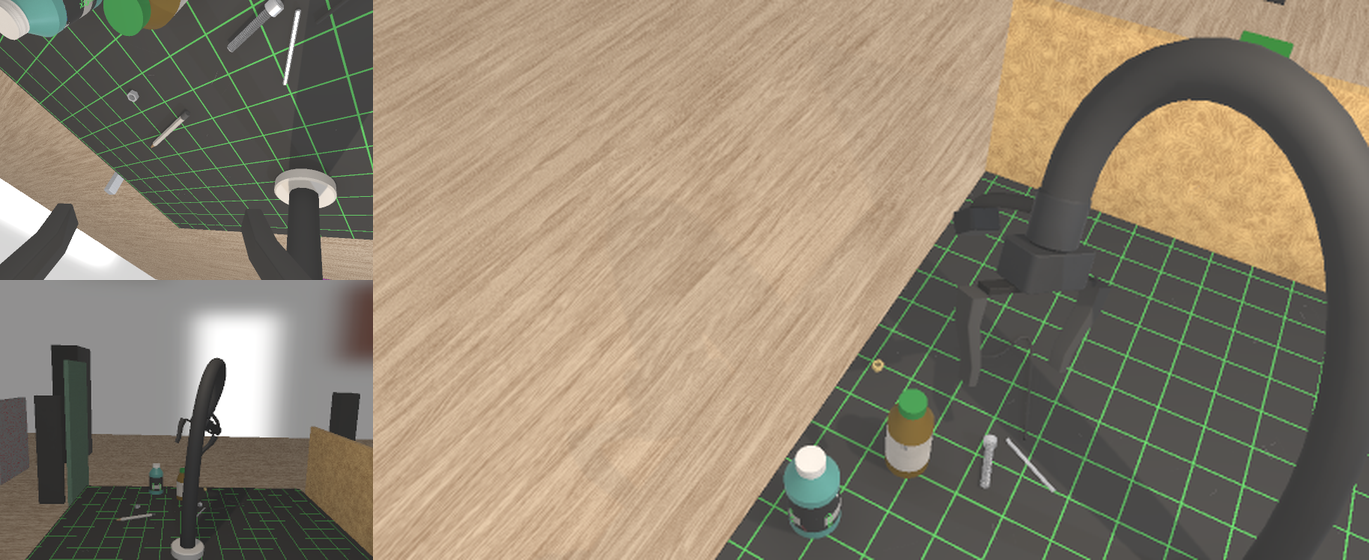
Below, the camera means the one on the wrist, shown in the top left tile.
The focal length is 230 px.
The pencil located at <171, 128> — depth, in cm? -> 39.6 centimeters
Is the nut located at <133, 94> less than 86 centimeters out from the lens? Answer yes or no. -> yes
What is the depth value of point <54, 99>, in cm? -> 45.8 centimeters
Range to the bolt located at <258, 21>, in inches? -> 9.5 inches
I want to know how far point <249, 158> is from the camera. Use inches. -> 15.9 inches
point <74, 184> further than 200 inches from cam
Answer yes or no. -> no
